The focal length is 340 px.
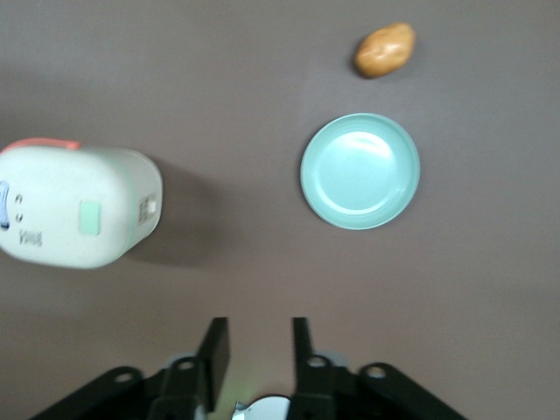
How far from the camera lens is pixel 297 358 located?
0.381ft

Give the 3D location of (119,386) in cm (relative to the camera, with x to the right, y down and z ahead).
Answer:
(-4.7, 5.1, 9.6)

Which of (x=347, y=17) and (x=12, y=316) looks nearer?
(x=347, y=17)

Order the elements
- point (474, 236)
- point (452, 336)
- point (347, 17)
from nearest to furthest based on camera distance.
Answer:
point (347, 17), point (474, 236), point (452, 336)

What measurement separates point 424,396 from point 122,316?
68.9 centimetres

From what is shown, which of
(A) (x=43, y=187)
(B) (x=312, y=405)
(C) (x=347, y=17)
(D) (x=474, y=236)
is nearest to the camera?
(B) (x=312, y=405)

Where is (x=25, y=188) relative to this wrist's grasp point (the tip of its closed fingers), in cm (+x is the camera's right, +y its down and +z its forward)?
(-32.1, -8.2, 27.3)

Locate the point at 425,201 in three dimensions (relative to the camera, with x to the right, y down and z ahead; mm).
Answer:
(254, -16, 602)

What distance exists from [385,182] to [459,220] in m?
0.158

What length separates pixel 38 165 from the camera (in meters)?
0.424

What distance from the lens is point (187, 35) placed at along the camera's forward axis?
1.822 ft

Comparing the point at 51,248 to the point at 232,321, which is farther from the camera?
the point at 232,321

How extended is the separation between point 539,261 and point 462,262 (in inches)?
5.63

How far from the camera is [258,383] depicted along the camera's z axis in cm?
68.1

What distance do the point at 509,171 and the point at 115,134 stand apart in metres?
0.697

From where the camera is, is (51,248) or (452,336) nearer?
(51,248)

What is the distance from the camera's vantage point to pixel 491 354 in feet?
2.161

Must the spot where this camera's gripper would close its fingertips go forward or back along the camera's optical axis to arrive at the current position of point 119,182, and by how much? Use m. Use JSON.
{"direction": "forward", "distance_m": 0.285}

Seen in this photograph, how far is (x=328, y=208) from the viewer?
0.594 meters

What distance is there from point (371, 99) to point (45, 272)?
0.686 meters

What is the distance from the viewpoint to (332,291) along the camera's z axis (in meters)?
0.639

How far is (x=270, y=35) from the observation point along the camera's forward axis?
0.553 meters

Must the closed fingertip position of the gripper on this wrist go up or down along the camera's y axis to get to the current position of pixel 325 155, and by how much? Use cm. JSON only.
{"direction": "up", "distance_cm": 14.8}

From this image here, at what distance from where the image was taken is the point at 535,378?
667 millimetres

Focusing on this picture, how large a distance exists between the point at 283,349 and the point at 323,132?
0.423 meters

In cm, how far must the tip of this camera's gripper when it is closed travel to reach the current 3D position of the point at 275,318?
52.0

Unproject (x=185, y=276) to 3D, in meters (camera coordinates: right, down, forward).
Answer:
(-0.186, 0.124, 0.639)
